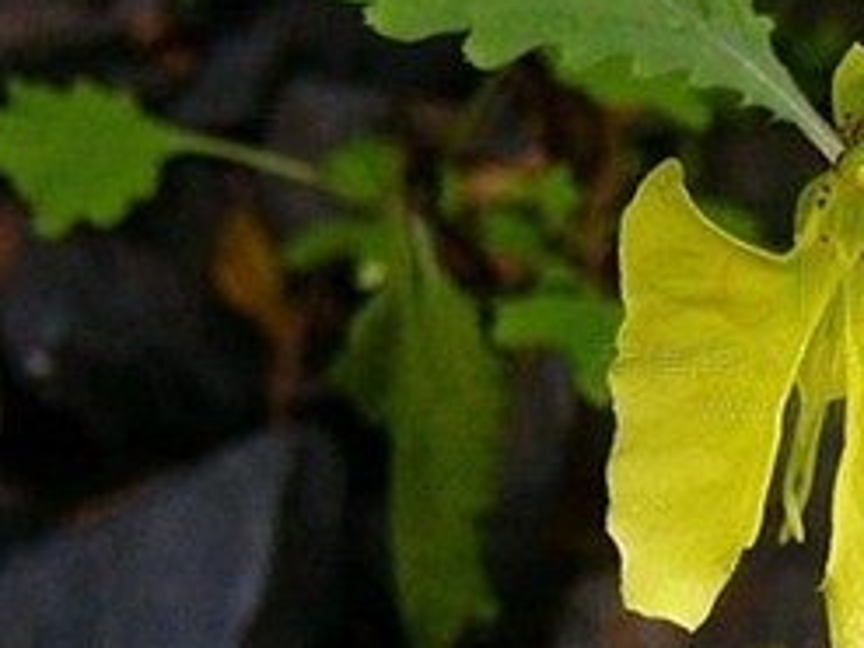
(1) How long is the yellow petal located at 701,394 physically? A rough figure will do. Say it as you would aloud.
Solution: Thirty-one millimetres.
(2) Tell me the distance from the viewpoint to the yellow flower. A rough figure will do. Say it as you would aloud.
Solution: Two hundred twenty-nine millimetres.
